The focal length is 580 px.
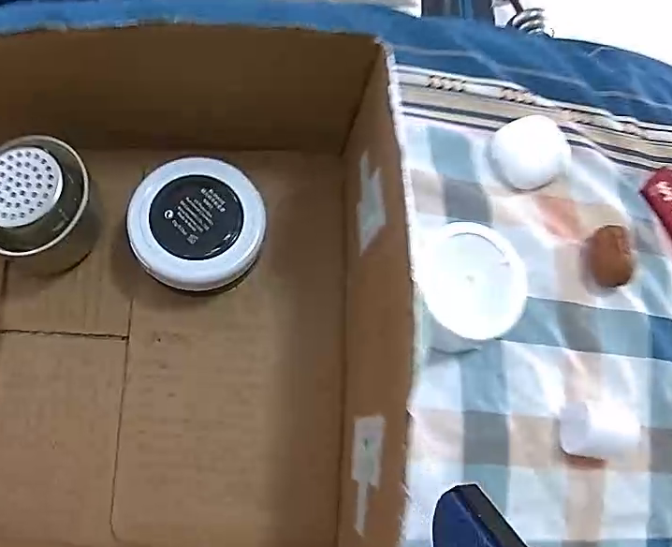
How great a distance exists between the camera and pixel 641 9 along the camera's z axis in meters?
1.512

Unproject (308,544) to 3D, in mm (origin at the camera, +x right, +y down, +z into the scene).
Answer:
(-9, 139, 276)

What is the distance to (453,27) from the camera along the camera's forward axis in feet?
1.260

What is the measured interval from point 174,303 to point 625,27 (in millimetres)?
1698

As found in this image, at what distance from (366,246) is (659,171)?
262 millimetres

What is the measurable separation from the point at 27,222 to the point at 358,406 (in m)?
0.184

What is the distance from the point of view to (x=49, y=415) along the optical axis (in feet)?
0.904

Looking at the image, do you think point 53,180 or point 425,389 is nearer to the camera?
point 53,180

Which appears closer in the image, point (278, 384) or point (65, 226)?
point (65, 226)

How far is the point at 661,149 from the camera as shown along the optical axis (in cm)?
38.4

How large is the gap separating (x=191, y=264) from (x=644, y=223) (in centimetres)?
31.2

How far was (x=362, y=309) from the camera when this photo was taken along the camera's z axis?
279mm

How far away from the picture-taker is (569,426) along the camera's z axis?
0.313 m

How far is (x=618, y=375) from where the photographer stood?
1.106ft

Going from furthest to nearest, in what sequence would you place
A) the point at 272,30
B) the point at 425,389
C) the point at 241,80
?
the point at 425,389
the point at 241,80
the point at 272,30

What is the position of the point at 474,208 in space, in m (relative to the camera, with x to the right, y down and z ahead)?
(0.088, -0.041, 0.353)

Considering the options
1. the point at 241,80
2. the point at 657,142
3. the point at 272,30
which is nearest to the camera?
the point at 272,30

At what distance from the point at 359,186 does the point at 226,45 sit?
3.84 inches

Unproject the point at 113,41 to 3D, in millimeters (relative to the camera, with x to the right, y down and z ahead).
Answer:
(-98, -111, 241)

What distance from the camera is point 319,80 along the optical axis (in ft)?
0.913

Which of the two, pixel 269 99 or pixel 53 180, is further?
pixel 269 99

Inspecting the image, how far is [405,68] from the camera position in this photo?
368 millimetres

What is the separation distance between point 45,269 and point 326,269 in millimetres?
156
